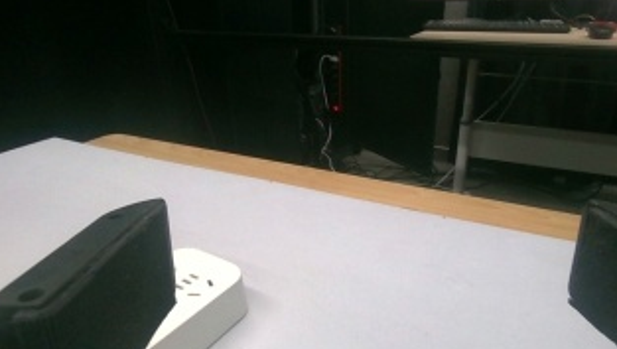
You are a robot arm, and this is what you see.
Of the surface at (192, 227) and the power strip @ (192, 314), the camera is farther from the surface at (192, 227).
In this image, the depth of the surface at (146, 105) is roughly 157 cm.
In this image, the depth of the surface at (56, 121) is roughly 125 cm.
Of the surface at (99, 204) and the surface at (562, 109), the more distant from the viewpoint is the surface at (562, 109).
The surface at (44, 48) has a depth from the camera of 119 cm.
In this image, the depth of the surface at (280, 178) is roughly 57 cm.
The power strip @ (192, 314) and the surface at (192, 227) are 16 cm apart.
